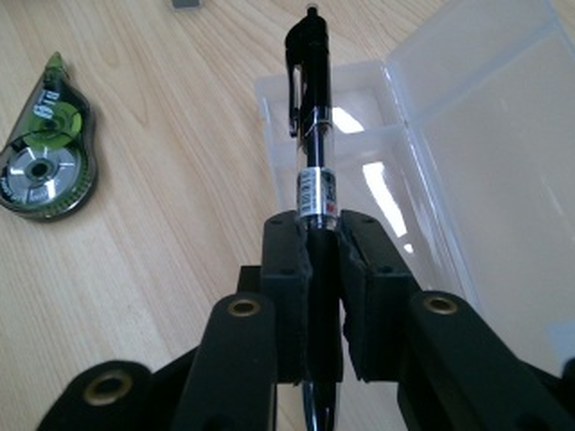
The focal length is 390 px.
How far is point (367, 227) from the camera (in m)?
0.10
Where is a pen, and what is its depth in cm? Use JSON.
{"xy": [308, 47], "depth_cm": 12.3}
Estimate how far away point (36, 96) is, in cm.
21.0
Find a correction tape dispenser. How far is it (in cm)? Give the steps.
Pixel: (45, 166)
Edge pixels: (21, 216), (85, 97)
Apparent size = sqrt((85 - 21)^2 + (216 - 97)^2) = 135 px
Real size: about 7.2 cm
Distance = focal length * real size / apparent size = 390 * 7.2 / 135 = 20.8 cm
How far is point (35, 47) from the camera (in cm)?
24.0
